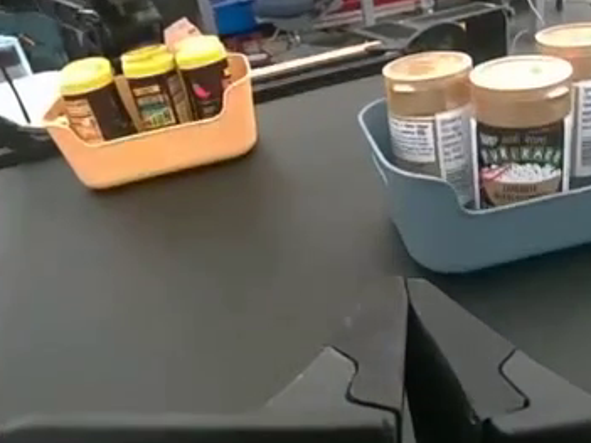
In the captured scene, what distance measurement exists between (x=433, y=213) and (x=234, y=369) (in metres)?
0.141

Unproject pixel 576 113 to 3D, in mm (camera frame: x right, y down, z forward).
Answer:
(190, -73, 347)

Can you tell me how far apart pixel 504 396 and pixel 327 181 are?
429mm

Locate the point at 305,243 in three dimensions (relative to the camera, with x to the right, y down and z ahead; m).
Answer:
(0.009, 0.016, 0.405)

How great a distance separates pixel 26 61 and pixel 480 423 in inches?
114.43

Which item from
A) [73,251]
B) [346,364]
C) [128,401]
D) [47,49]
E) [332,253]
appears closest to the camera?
[346,364]

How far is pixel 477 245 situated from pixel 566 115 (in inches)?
3.55

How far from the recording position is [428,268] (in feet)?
1.120

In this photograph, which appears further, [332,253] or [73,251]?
[73,251]

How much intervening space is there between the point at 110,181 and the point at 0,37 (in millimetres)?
2459

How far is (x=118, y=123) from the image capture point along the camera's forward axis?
54.6 cm

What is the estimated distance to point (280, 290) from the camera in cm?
36.3

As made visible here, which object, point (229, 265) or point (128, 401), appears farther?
point (229, 265)

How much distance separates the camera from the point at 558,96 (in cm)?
28.0

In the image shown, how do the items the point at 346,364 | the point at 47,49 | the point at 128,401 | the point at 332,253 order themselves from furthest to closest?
the point at 47,49 → the point at 332,253 → the point at 128,401 → the point at 346,364

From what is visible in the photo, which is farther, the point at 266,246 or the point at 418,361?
the point at 266,246

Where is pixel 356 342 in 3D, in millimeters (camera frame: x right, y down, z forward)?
(9, 17, 75)

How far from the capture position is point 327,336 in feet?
1.033

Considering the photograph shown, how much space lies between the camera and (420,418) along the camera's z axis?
8.7cm

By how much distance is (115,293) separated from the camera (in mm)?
401

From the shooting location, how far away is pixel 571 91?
28.6cm

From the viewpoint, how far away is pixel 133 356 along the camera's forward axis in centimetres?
33.7

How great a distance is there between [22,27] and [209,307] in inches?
106.65
